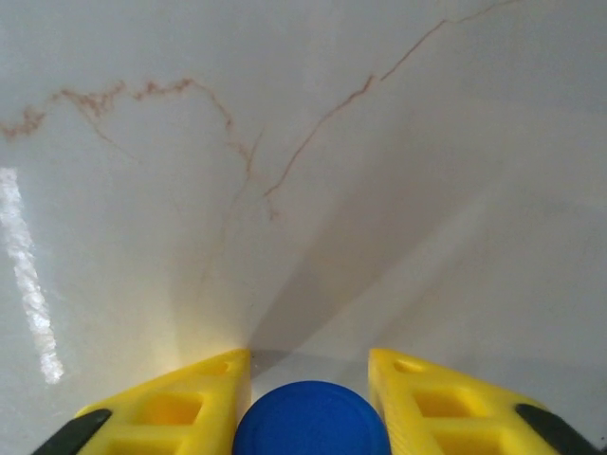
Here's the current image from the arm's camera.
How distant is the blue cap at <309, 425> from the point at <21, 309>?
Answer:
~2.4 inches.
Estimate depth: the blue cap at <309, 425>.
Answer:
~2.6 inches.
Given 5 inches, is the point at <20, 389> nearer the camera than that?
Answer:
Yes.
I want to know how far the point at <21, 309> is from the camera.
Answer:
~2.9 inches.
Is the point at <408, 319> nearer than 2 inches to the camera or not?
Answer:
No.
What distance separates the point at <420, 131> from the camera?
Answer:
~3.0 inches.
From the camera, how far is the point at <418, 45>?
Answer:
~2.8 inches.
